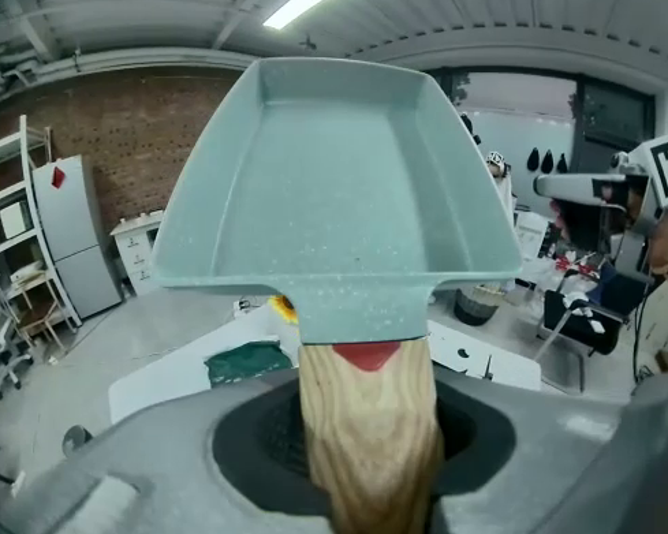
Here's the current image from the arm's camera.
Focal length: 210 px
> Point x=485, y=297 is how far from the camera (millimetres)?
about 1249 mm
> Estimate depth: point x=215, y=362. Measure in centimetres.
about 35.2 cm
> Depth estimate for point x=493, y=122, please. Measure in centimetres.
about 180.4 cm
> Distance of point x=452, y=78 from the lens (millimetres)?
about 1907 mm
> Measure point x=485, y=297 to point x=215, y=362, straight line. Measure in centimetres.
about 159.2 cm
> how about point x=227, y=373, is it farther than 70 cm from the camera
no
